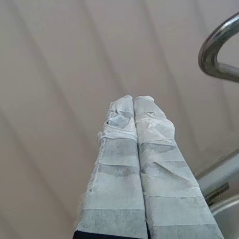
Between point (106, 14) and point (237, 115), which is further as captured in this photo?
point (237, 115)

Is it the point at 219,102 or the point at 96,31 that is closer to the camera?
the point at 96,31

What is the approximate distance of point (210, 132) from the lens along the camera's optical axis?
465 millimetres

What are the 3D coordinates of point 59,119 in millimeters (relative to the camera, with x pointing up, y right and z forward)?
(0, -75, 360)

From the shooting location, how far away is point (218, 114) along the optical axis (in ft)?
1.505

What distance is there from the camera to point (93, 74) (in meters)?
0.358

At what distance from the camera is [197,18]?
0.387 m

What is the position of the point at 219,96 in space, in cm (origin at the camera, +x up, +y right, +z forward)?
(3.5, 15.3, 44.8)

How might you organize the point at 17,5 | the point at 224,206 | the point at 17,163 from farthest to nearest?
the point at 224,206, the point at 17,163, the point at 17,5

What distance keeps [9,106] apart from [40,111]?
1.43 inches

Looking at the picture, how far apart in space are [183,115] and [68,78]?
0.604ft

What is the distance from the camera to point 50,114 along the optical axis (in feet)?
1.159

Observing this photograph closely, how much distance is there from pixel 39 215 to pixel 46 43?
229 mm

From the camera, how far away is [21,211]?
37.8 centimetres

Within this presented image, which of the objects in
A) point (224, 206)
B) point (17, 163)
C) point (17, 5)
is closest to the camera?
point (17, 5)

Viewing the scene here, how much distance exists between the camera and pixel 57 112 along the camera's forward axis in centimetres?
35.6

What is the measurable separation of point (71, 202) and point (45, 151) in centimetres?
9.1

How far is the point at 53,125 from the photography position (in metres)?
0.359

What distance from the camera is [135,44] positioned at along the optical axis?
36.7 cm

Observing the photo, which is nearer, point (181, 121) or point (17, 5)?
point (17, 5)

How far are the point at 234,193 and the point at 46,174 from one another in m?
0.314

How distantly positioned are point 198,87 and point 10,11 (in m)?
0.271

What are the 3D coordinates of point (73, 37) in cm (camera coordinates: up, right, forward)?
(9.5, -5.2, 33.4)
